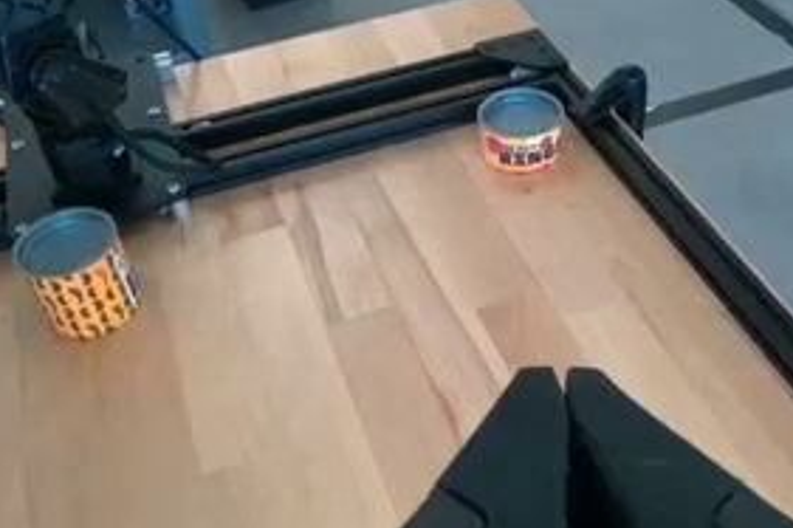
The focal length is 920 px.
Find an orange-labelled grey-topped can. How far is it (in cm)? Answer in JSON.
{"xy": [74, 275], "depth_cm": 56.1}
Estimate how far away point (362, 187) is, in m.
0.695
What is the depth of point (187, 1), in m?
2.030
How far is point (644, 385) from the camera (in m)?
0.544
